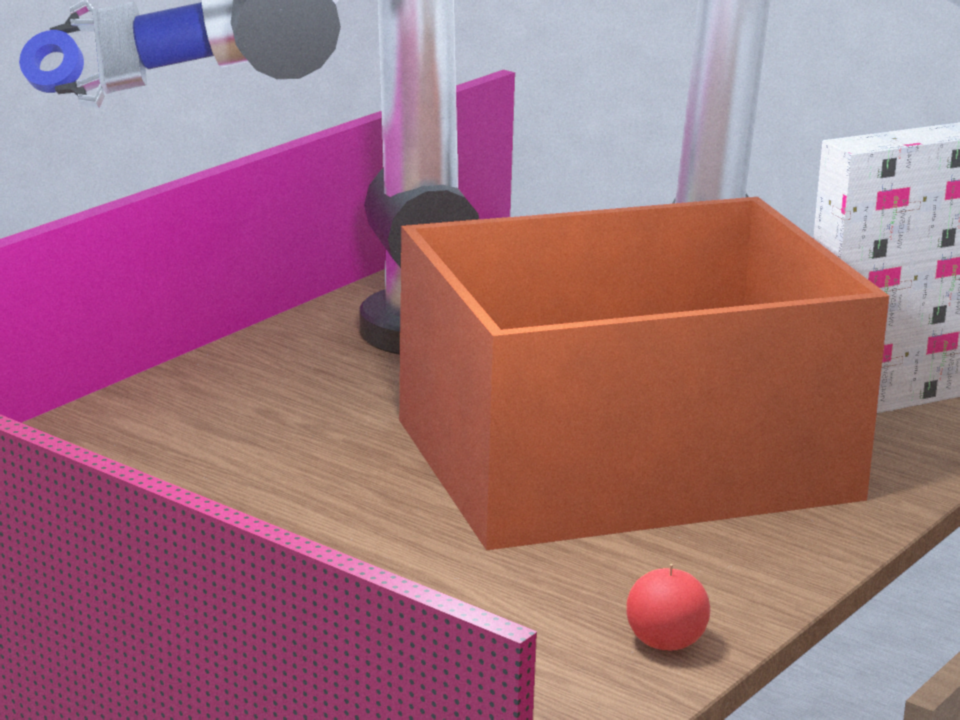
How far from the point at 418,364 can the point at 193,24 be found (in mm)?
424

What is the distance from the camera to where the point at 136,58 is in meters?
2.22

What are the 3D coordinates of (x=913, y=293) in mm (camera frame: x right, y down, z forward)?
(464, -71, 2281)

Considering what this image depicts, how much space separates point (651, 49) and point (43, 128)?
1357 millimetres

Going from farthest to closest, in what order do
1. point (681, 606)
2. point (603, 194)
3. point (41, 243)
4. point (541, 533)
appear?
point (603, 194) → point (41, 243) → point (541, 533) → point (681, 606)

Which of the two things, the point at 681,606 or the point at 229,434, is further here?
the point at 229,434

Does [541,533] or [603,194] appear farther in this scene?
[603,194]

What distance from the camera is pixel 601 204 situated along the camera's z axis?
4.84 metres

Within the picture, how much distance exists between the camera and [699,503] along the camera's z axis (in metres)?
2.07

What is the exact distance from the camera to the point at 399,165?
93.54 inches

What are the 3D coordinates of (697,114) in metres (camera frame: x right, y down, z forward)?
(0.245, -0.276, 2.398)

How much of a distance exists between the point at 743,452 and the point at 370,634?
1.991 feet

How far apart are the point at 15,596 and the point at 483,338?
1.561ft

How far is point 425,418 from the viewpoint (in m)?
2.17

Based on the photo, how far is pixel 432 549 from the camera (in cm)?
201.2

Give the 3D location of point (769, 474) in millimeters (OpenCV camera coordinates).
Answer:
(282, 112, 2080)

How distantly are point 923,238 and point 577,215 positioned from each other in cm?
36.9

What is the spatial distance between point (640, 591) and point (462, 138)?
3.433 feet

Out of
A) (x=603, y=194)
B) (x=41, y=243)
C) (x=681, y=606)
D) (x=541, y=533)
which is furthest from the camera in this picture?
(x=603, y=194)

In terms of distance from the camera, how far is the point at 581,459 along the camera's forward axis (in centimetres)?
200.6

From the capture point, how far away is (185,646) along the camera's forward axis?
170.5 cm

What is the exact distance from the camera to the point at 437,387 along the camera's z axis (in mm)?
2118

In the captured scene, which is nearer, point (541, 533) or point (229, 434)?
point (541, 533)
